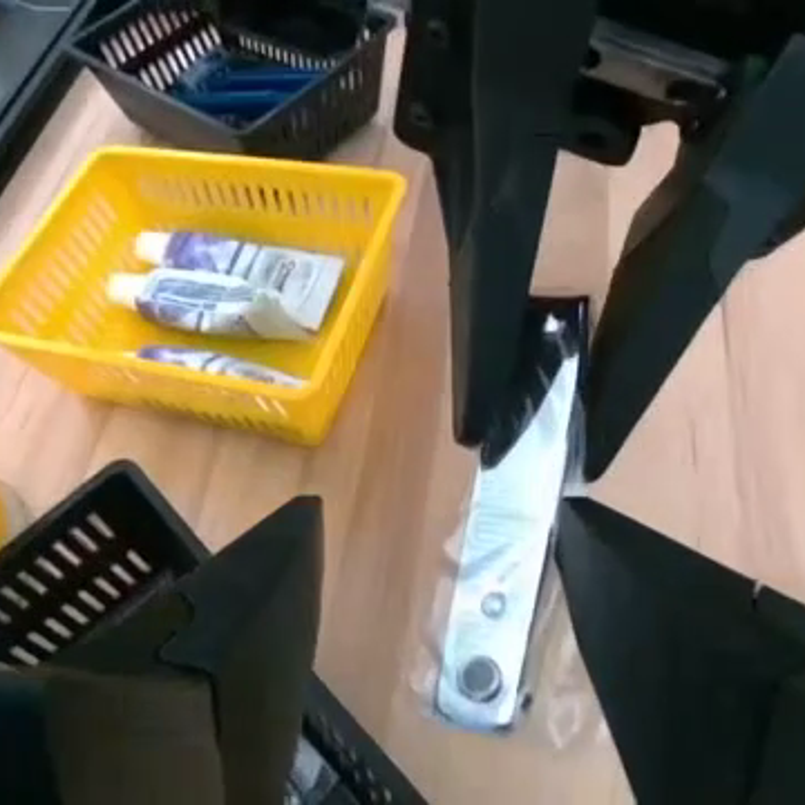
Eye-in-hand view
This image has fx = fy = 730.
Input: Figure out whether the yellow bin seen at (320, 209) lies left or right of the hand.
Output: left
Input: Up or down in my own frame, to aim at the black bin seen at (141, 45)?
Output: up
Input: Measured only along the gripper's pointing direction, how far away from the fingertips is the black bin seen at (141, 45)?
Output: 37.1 cm
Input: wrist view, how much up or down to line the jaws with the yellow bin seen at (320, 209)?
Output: 3.0 cm up
